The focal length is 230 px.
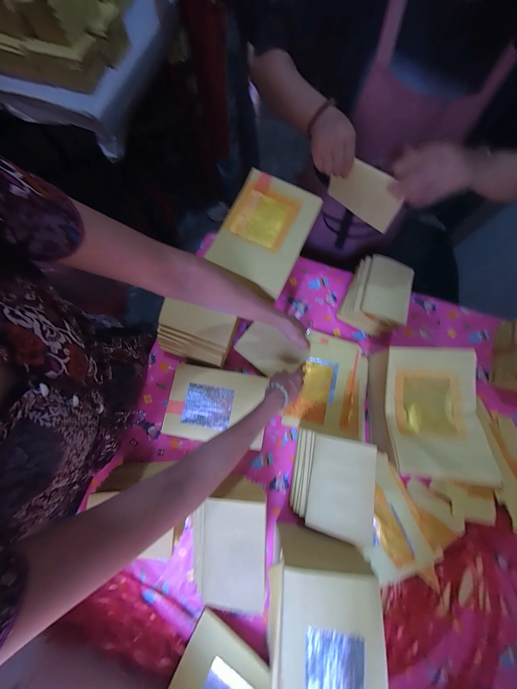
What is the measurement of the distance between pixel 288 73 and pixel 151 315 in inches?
41.77

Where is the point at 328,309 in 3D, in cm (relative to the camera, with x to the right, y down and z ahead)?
(19.8, -9.9, 65.5)

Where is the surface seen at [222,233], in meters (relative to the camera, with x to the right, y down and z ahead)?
(-0.073, -0.226, 0.471)

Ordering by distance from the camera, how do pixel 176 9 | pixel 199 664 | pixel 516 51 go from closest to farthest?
pixel 516 51
pixel 199 664
pixel 176 9

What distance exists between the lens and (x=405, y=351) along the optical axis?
45.2 cm

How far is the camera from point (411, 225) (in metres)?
1.025

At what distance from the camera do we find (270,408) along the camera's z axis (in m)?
0.423

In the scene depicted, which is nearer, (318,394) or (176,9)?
(318,394)

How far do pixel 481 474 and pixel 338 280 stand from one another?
523mm

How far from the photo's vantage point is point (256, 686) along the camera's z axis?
442mm

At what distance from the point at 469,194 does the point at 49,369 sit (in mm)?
1323

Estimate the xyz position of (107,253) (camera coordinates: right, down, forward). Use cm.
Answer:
(-16.7, -10.1, 25.7)

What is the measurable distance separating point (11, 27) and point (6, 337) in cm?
110.2

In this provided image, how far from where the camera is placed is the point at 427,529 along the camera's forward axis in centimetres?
51.8

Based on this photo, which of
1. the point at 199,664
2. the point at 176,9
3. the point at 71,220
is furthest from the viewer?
the point at 176,9

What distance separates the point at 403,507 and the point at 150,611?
597mm

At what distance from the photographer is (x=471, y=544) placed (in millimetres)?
510

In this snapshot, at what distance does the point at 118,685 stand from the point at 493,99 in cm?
121.1

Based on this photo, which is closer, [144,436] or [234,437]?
[234,437]

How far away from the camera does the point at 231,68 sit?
0.957m

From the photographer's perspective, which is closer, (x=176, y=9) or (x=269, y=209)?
(x=269, y=209)

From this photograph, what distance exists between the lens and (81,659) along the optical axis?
42.7 cm

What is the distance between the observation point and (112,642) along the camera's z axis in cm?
45.2
